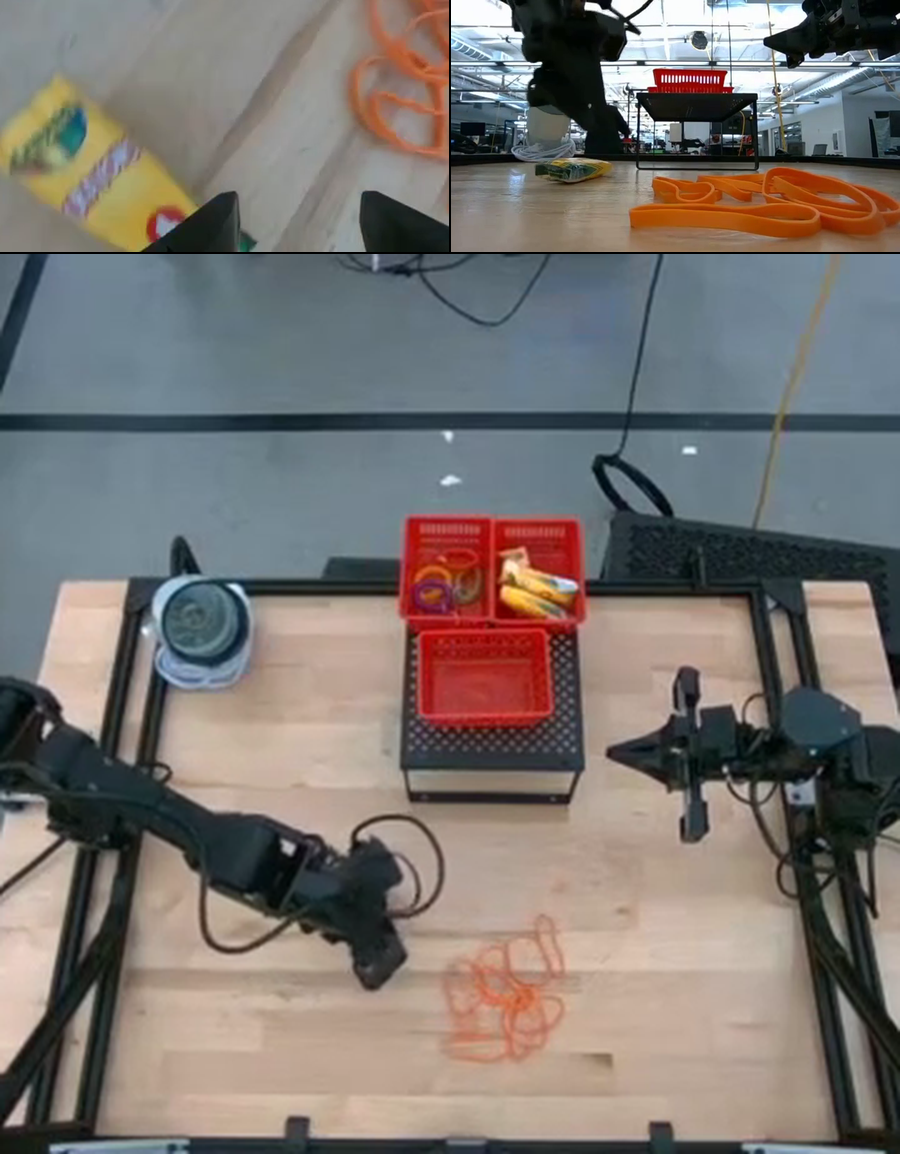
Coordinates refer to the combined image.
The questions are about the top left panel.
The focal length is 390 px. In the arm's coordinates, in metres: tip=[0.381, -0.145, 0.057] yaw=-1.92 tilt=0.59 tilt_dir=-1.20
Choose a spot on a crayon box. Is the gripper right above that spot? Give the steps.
Crayon box: pixel (94, 177)
Spot straight below the gripper: (223, 185)
Offset right in the picture ≈ -0.051 m
Offset up in the picture ≈ 0.007 m
Picture right, in the arm's axes = (cos(yaw), sin(yaw)) = (cos(-1.92), sin(-1.92)) = (-0.342, -0.940)
Picture up, in the arm's axes = (-sin(yaw), cos(yaw)) = (0.940, -0.342)
Move = offset right × picture right + offset up × picture up = -0.051 × (-0.342, -0.940) + 0.007 × (0.940, -0.342) = (0.024, 0.046) m
Target = tip + move = (0.381, -0.145) + (0.024, 0.046) = (0.405, -0.099) m
Distance to move = √(0.024² + 0.046²) = 0.052 m
Lined up (within 0.02 m)? 0.052 ≥ 0.02, so no
